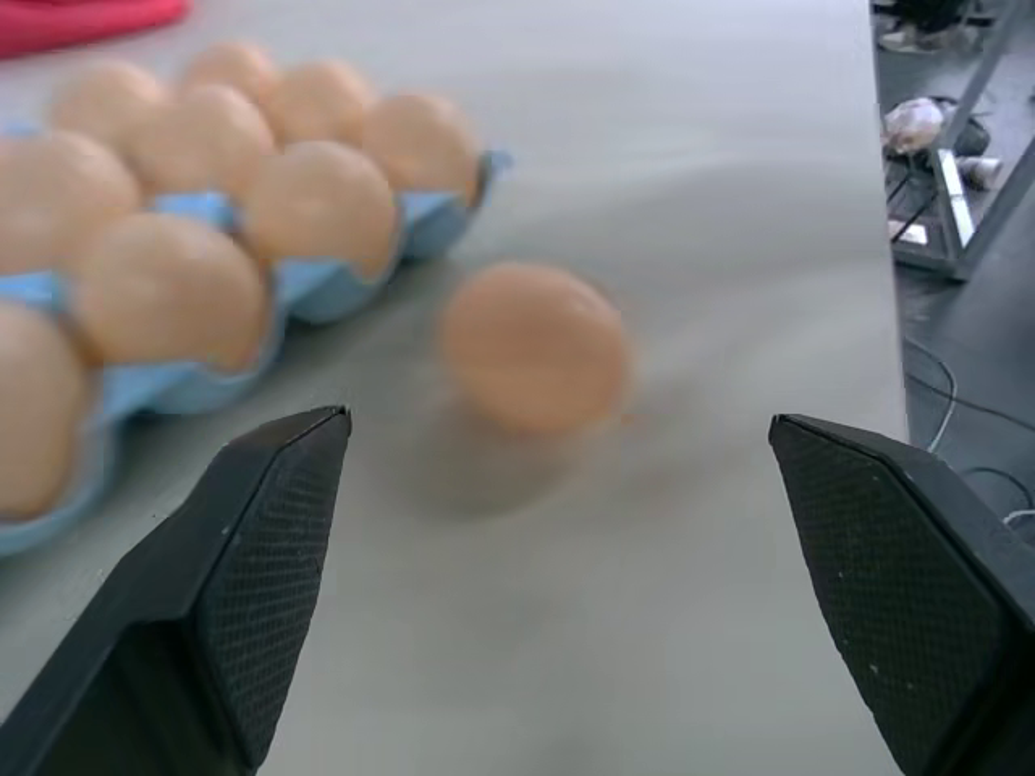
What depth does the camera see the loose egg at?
About 136 mm.
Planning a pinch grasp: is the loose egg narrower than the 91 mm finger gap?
Yes.
